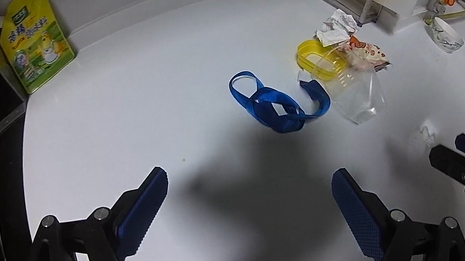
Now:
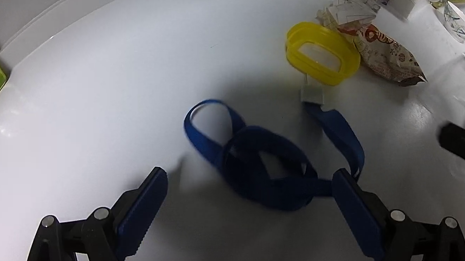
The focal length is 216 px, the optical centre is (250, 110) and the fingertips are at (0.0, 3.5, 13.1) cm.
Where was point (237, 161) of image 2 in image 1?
[259, 105]
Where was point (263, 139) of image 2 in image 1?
[274, 94]
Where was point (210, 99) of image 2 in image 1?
[243, 73]
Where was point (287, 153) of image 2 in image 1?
[288, 103]
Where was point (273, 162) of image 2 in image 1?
[280, 107]
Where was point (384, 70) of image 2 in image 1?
[363, 66]
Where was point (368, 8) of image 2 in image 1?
[348, 30]
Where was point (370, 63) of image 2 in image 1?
[354, 63]
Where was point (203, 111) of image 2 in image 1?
[239, 80]
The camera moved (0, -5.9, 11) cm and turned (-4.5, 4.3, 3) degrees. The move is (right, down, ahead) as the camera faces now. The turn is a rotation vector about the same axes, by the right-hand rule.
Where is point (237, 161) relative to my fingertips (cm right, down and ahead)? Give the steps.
Match in image 1: (259, 105)
Lens distortion: small
With the camera's turn undone = (259, 105) rotated by (4.5, -4.3, -3) degrees = (242, 88)
Parallax in y = 88 - 161 = -73 px
Pixels from centre = 88 - 110 = -22 px
Depth = (focal length · move down - pixels from centre · move ahead) / parallax = (216 · (-5.9) - (-22) · 11) / (-73) = (-1274.4 - (-242)) / (-73) = -1032.4 / (-73) = 14.1 cm
Right of the camera = (x - centre x) · depth / focal length = (237 - 250) · 14.1 / 216 = -0.8 cm
Down from the camera = (y - centre y) · depth / focal length = (161 - 110) · 14.1 / 216 = 3.3 cm
Offset = (right, down, depth) - fingertips = (-0.8, 3.3, 14.1) - (0.0, 3.5, 13.1) = (-0.8, -0.2, 1.0) cm
If I closed now, would that point be between the fingertips? maybe
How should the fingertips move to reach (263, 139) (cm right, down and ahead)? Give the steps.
Match in image 1: (274, 94)
Lens distortion: small
With the camera's turn undone = (274, 94) rotated by (4.5, -4.3, -3) degrees = (257, 76)
Parallax in y = 76 - 139 = -63 px
Pixels from centre = 76 - 110 = -34 px
Depth = (focal length · move down - pixels from centre · move ahead) / parallax = (216 · (-5.9) - (-34) · 11) / (-63) = (-1274.4 - (-374)) / (-63) = -900.4 / (-63) = 14.3 cm
Right of the camera = (x - centre x) · depth / focal length = (263 - 250) · 14.3 / 216 = 0.9 cm
Down from the camera = (y - centre y) · depth / focal length = (139 - 110) · 14.3 / 216 = 1.9 cm
Offset = (right, down, depth) - fingertips = (0.9, 1.9, 14.3) - (0.0, 3.5, 13.1) = (0.9, -1.6, 1.2) cm
If I closed now, would that point be between the fingertips? no
